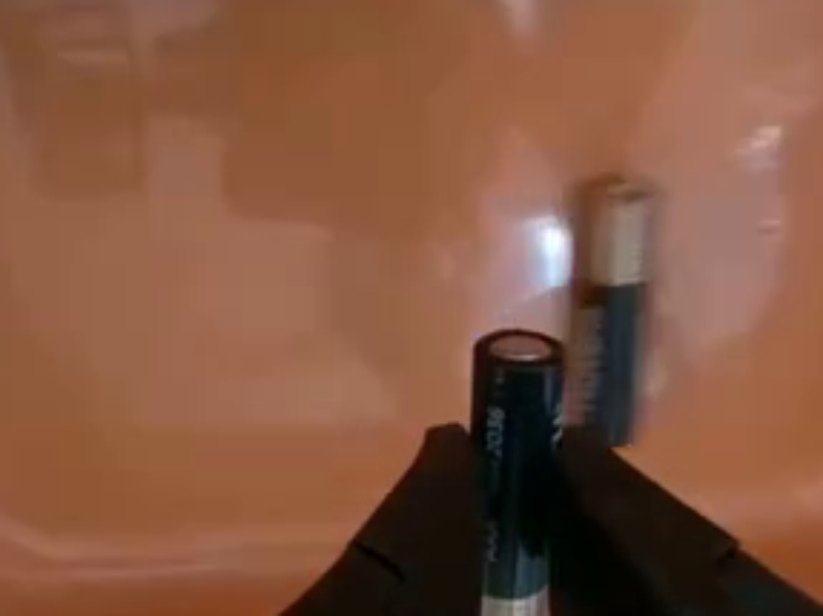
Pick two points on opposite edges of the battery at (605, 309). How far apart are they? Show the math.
Actual span ≈ 1.2 cm
Edges: (573, 308), (644, 312)
Apparent span = √((644 − 573)² + (312 − 308)²) = 71 px
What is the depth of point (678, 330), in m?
0.151
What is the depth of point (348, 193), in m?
0.134
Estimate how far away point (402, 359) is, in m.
0.147
